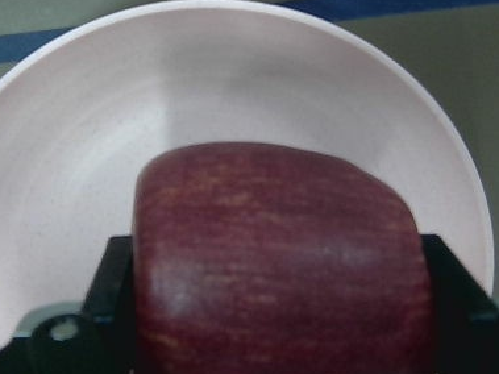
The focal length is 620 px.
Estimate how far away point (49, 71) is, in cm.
19.8
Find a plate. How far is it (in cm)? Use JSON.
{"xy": [30, 190], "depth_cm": 22.1}
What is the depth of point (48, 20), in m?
0.22
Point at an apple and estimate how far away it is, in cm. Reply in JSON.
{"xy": [286, 315], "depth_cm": 11.5}
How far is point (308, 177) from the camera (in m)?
0.14
